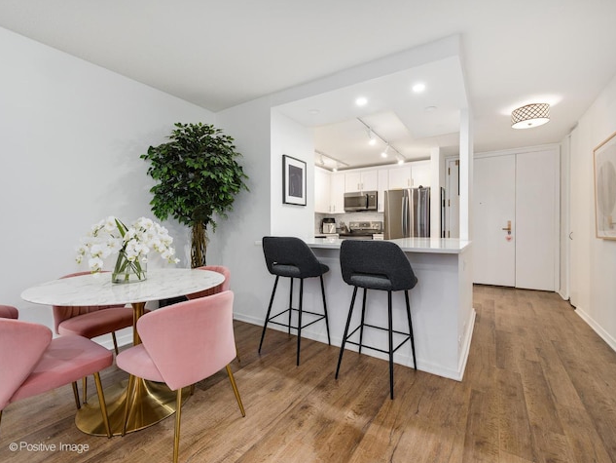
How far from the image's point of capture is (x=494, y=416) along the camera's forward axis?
1.67 meters

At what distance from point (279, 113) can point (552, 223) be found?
4.57 m

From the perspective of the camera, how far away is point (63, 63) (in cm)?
236

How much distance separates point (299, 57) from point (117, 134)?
1778 mm

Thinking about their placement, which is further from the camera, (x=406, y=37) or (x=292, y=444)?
(x=406, y=37)

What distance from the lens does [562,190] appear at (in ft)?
14.7

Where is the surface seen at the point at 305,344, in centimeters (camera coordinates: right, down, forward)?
(-3, 103, 268)

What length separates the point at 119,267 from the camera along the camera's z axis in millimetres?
1706

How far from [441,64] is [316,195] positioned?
12.3 feet

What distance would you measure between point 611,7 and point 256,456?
3.28 m

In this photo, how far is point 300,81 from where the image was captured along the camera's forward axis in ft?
9.07

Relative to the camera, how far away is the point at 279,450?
143 cm

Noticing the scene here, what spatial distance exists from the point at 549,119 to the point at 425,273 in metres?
2.86

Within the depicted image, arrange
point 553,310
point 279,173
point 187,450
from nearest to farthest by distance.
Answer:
point 187,450, point 279,173, point 553,310

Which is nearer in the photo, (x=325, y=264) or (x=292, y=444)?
(x=292, y=444)

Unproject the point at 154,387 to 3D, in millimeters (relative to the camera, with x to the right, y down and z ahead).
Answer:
(-1018, 1031, 1942)

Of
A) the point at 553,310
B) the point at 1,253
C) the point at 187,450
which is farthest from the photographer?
the point at 553,310

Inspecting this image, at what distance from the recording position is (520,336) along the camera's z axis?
9.38ft

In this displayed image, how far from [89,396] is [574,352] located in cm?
374

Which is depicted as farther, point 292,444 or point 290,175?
point 290,175

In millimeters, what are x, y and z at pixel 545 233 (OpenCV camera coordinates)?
(3793, 30, 4677)

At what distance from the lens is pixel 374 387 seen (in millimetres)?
1974

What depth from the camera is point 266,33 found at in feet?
6.92
